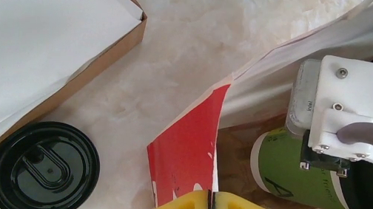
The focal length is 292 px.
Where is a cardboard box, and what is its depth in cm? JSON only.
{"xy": [88, 69], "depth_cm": 28.4}
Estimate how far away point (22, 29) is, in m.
0.274
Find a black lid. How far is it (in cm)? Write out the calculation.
Position in the image: (43, 171)
Opposite edges: (9, 138), (78, 207)
Apparent span = √((78 - 9)² + (207 - 138)²) = 98 px
Physical span ≈ 8.7 cm
Depth = focal length × physical span / apparent span = 292 × 8.7 / 98 = 25.9 cm
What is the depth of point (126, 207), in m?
0.309
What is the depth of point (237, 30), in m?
0.401
